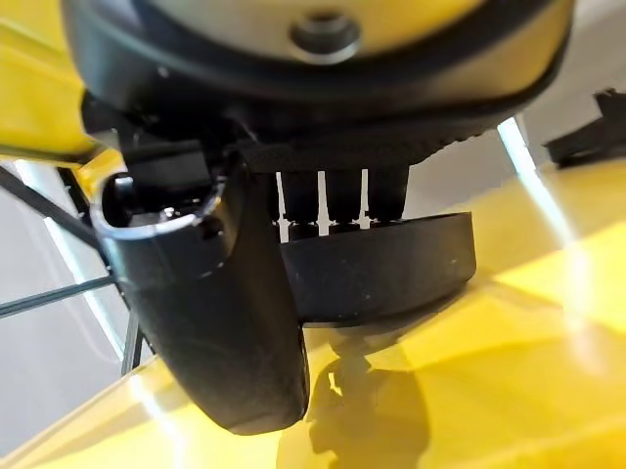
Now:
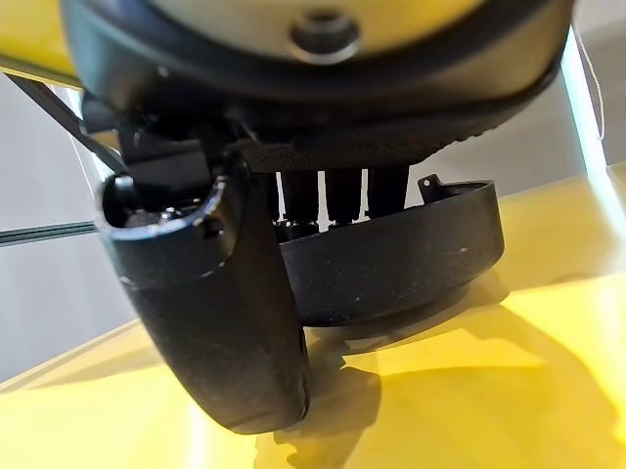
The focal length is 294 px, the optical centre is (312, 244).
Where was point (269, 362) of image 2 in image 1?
on the gripper
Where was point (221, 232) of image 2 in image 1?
on the gripper
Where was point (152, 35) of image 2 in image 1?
on the gripper
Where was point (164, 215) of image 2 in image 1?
on the gripper
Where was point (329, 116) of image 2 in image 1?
on the gripper
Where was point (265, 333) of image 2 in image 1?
on the gripper
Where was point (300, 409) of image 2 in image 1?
on the gripper
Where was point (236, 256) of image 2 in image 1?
on the gripper
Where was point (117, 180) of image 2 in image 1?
on the gripper
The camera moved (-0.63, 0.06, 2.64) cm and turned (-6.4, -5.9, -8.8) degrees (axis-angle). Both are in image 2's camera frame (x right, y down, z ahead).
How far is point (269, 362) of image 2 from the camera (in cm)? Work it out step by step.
In image 1: it moves with the camera, so can't triangulate
Depth by eye: about 6.6 cm
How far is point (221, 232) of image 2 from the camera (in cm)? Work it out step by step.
In image 1: it moves with the camera, so can't triangulate
Depth by eye: about 5.4 cm
